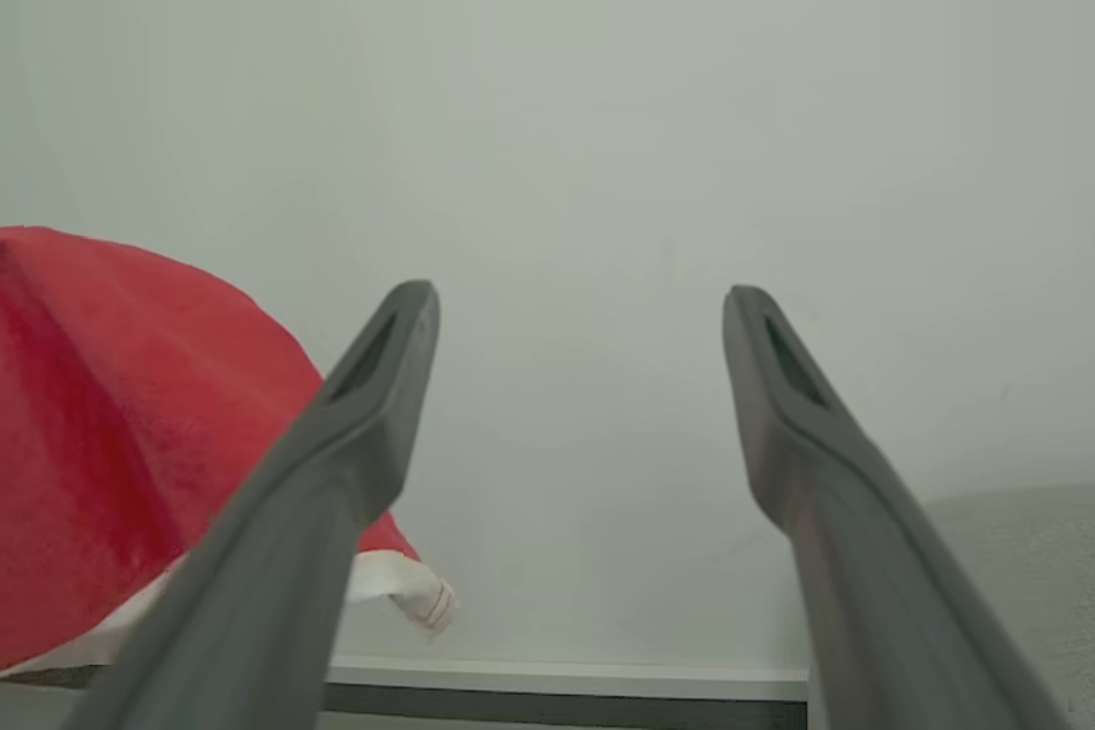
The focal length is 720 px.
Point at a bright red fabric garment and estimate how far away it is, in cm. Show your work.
Location: (55, 419)
Edge pixels: (13, 229), (133, 594)
Size in the image = √((133 - 13)² + (594 - 229)²) = 384 px
Real size ≈ 11.7 cm
Distance = focal length · real size / size in the image = 720 · 11.7 / 384 = 21.9 cm
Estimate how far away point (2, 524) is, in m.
0.21
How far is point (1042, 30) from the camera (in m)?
0.51
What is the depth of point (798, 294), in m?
0.59
